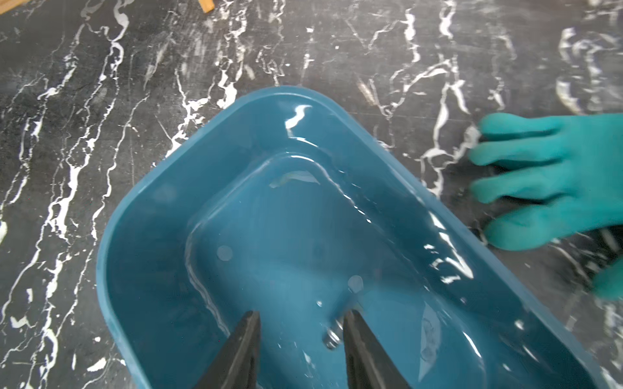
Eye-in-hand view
| the teal-green rubber glove near (545,182) vert. offset from the tool axis, wrist cam | 3 cm up. |
| TCP lateral offset to the teal-green rubber glove near (545,182) | 17 cm to the right. |
| tool tip to the teal-green rubber glove near (545,182) along axis | 8 cm. |
